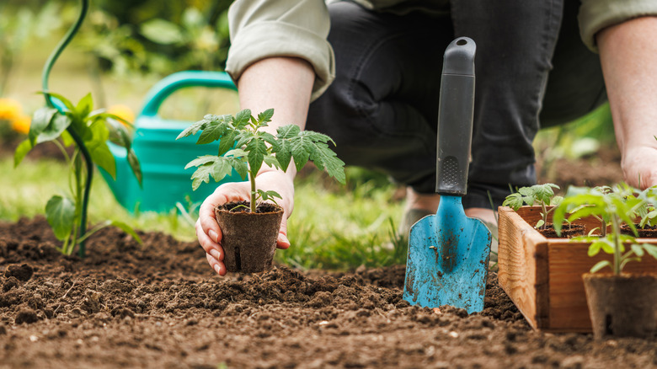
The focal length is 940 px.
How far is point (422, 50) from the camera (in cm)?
135.1
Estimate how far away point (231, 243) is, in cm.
95.8
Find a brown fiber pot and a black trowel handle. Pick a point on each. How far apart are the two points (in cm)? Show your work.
Brown fiber pot: at (248, 236), depth ≈ 95.1 cm
Black trowel handle: at (456, 118), depth ≈ 95.1 cm
Difference in the image plane ≈ 24.1 cm
Depth difference = 95.1 − 95.1 = 0.0 cm
Straight-line distance = √(difference in the image plane² + depth difference²) = √(24.1² + 0.0²) = 24.1 cm
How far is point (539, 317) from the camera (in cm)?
86.7
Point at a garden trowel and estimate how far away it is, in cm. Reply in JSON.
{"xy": [449, 229], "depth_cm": 98.8}
